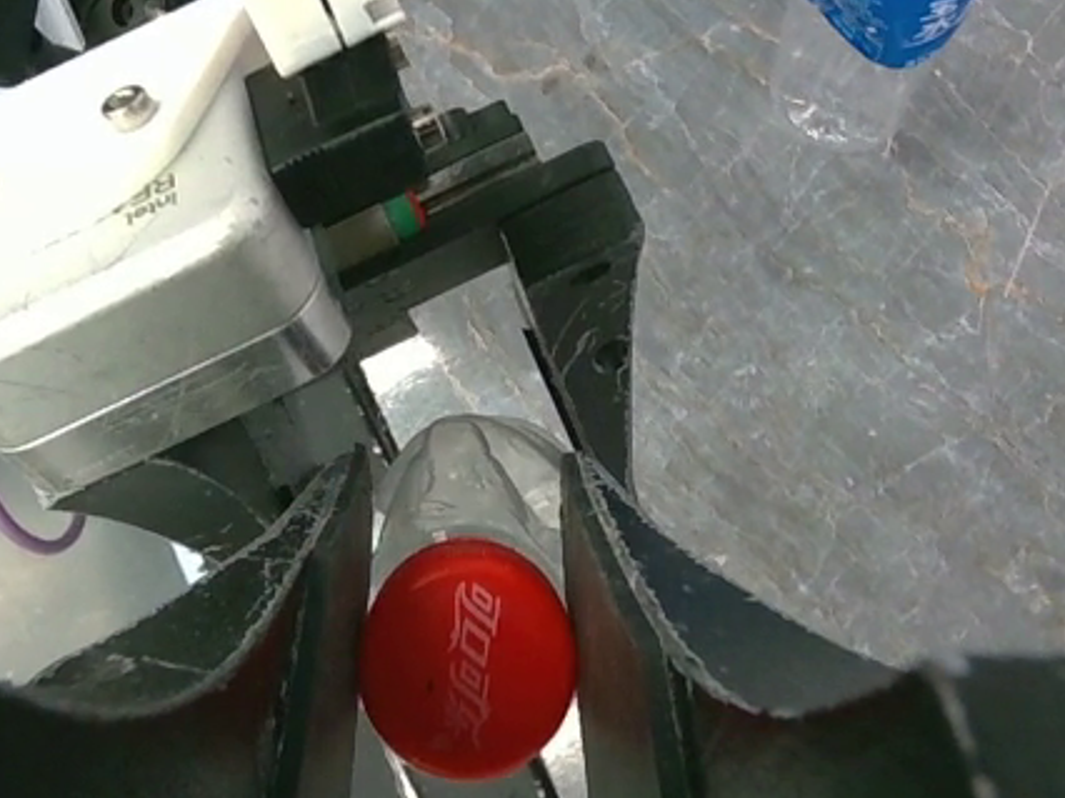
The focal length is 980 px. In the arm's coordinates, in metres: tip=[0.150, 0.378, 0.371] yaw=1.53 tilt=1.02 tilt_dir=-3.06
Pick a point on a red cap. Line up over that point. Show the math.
Red cap: at (466, 659)
Where the gripper would land: (502, 477)
Gap right in the image ~ 0.004 m
Gap up in the image ~ -0.023 m
Image right, in the arm's axes = (cos(yaw), sin(yaw)) = (cos(1.53), sin(1.53)) = (0.041, 0.999)
Image up, in the arm's axes = (-sin(yaw), cos(yaw)) = (-0.999, 0.041)
Move = gap right * image right + gap up * image up = 0.004 * (0.041, 0.999) + (-0.023) * (-0.999, 0.041) = (0.023, 0.003) m
Goal = tip + move = (0.150, 0.378) + (0.023, 0.003) = (0.173, 0.381) m
Distance to move = sqrt(0.023**2 + 0.003**2) = 0.023 m
Lined up before moving (within 0.02 m)? 0.023 >= 0.02, so no
